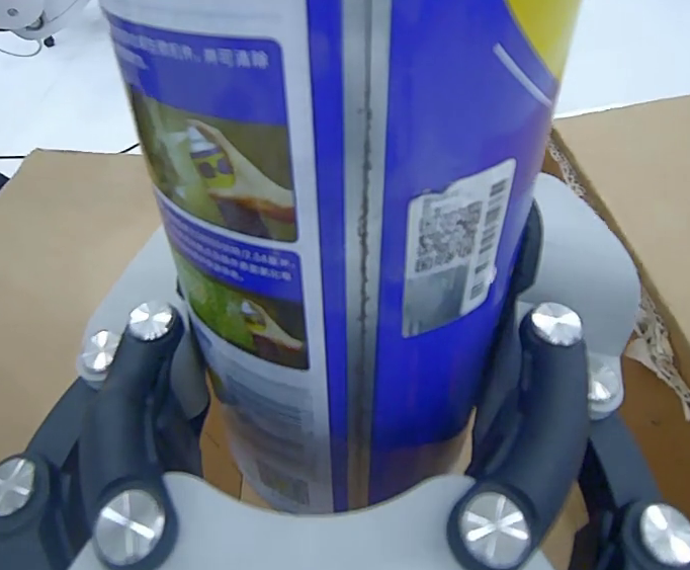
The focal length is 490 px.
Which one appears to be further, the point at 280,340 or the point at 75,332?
the point at 75,332

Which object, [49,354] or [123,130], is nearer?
[49,354]

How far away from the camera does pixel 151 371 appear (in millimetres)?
84

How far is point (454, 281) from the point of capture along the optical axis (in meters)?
0.08

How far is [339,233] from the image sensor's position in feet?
0.22

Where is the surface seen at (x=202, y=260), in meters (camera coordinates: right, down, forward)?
(-0.023, -0.004, 0.076)

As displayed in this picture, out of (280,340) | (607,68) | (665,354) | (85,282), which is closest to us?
(280,340)

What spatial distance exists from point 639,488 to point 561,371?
2.2 cm

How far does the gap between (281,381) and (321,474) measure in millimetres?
28

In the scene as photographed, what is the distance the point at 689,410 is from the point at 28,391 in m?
0.28

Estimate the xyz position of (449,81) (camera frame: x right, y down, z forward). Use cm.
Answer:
(1.2, -2.3, 5.4)

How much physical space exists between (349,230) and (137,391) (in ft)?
0.15

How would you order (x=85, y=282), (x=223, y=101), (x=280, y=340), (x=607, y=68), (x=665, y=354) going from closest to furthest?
1. (x=223, y=101)
2. (x=280, y=340)
3. (x=665, y=354)
4. (x=85, y=282)
5. (x=607, y=68)

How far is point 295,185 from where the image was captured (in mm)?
62

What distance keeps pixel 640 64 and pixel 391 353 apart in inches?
82.74

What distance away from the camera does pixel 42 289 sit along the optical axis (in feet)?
0.82

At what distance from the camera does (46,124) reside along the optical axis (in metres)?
1.77

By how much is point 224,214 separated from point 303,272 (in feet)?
0.05

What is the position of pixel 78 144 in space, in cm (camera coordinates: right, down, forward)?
(-98.8, -50.0, 166.1)

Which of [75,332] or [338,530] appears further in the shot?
[75,332]

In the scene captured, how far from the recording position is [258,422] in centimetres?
10.0

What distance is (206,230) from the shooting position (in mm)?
71

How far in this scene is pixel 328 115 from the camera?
0.06 meters
